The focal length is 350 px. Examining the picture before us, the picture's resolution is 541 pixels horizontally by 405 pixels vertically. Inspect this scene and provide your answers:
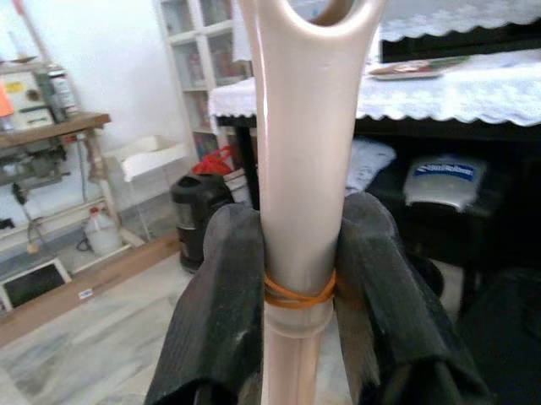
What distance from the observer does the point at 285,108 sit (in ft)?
0.225

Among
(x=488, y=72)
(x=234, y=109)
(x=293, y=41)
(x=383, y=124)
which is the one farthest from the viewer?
(x=234, y=109)

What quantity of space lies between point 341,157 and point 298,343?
2.36 inches

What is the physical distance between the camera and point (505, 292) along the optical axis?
0.866 metres

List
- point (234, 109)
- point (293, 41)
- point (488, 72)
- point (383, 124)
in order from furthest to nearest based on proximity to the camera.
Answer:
point (234, 109) > point (383, 124) > point (488, 72) > point (293, 41)

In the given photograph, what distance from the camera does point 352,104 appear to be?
7.2 centimetres

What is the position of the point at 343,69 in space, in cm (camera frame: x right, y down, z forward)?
(1.3, -2.5, 6.6)

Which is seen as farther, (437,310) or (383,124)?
(383,124)

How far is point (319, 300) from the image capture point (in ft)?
0.293

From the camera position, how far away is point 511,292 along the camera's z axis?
86.5 centimetres

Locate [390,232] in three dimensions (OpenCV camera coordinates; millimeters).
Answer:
(28, 8, 83)

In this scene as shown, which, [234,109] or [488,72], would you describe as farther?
[234,109]

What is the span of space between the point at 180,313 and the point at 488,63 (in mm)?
1024

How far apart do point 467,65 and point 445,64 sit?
0.056 m

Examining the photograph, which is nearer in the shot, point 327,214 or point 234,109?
point 327,214

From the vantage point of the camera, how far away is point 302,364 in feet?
0.369

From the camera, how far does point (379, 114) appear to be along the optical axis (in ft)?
3.124

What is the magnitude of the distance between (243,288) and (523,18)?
1172 millimetres

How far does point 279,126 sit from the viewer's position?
7.1 centimetres

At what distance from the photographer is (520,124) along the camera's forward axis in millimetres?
751

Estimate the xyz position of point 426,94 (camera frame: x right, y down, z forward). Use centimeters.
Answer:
(38.2, -26.4, 85.9)

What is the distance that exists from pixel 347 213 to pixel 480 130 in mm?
878

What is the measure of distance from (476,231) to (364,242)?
913mm
